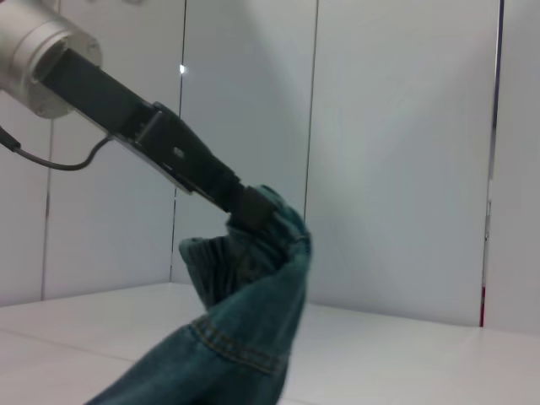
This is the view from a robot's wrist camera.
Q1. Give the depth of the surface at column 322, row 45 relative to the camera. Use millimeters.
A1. 1166 mm

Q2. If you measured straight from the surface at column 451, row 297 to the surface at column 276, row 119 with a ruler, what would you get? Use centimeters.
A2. 55.3 cm

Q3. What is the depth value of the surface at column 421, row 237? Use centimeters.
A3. 105.3 cm

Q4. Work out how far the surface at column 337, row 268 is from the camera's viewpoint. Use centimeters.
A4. 113.0 cm

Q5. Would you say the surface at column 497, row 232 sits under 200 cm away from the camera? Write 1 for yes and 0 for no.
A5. 1

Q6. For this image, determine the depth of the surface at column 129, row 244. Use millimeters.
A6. 1199 mm

